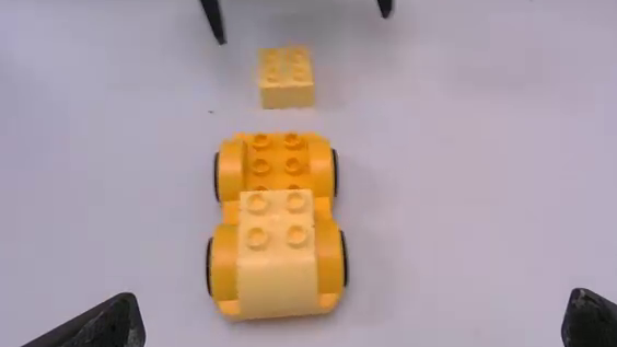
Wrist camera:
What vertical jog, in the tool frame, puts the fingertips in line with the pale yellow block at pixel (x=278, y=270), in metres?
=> 0.042 m down
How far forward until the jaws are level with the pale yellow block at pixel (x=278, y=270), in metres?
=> 0.064 m
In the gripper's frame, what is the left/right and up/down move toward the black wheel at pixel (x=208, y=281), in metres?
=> 0.063 m left / 0.055 m down
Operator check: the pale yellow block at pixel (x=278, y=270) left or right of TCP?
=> left
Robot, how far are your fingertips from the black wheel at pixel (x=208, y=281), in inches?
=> 4.3 in
